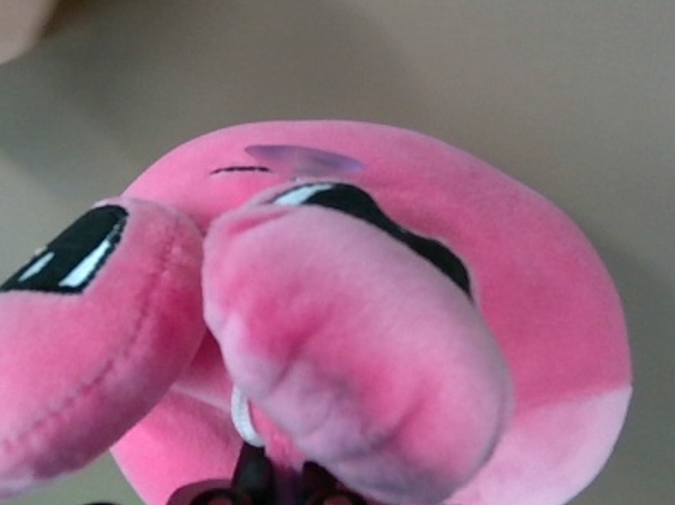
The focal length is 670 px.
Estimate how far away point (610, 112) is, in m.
0.364
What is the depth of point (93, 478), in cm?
60.8
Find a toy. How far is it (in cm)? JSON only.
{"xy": [348, 298], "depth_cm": 10.5}
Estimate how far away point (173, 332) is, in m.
0.124
